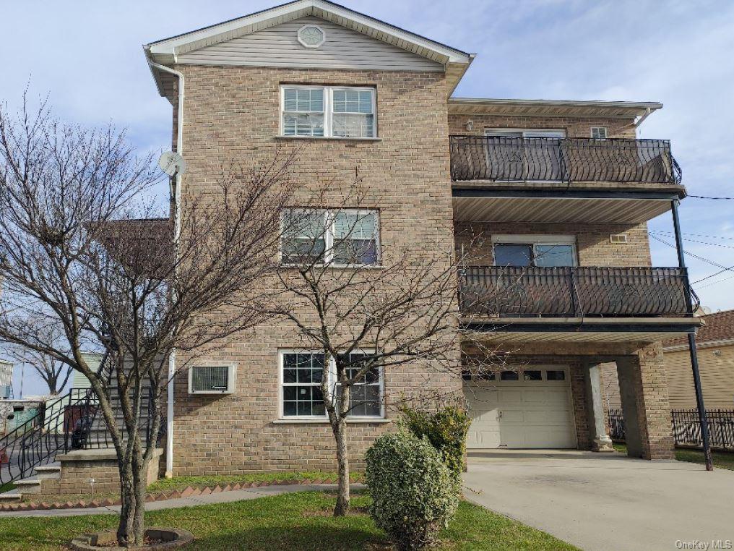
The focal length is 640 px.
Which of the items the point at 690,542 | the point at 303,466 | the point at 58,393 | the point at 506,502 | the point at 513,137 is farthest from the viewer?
the point at 58,393

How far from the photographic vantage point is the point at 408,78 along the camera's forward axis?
13820mm

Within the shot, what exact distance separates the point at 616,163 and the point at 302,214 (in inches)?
326

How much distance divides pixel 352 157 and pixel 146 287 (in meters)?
7.37

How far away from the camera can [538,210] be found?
1472cm

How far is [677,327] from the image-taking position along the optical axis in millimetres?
13012

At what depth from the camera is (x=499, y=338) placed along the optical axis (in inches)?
536

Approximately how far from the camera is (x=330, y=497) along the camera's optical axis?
29.6ft

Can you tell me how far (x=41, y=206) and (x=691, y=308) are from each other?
12.0 meters

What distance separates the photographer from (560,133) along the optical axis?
16450 millimetres

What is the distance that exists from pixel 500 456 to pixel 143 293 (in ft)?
35.1

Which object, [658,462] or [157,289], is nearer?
[157,289]

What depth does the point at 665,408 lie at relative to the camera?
14.2m

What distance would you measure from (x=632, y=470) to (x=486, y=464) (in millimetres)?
2777

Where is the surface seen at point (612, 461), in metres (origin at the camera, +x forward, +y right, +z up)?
(13.61, 5.21, -3.95)

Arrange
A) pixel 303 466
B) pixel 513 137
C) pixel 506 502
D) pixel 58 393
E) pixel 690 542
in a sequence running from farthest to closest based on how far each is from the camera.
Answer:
pixel 58 393 > pixel 513 137 > pixel 303 466 > pixel 506 502 > pixel 690 542

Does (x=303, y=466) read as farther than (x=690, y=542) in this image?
Yes

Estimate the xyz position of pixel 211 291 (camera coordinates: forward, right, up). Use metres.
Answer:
(6.76, -1.64, -0.17)

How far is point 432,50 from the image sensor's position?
13.6 meters

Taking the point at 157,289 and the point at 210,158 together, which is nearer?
the point at 157,289

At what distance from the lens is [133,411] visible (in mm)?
6959

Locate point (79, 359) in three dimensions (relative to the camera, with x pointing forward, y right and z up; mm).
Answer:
(6560, -2938, -861)

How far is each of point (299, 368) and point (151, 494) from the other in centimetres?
366
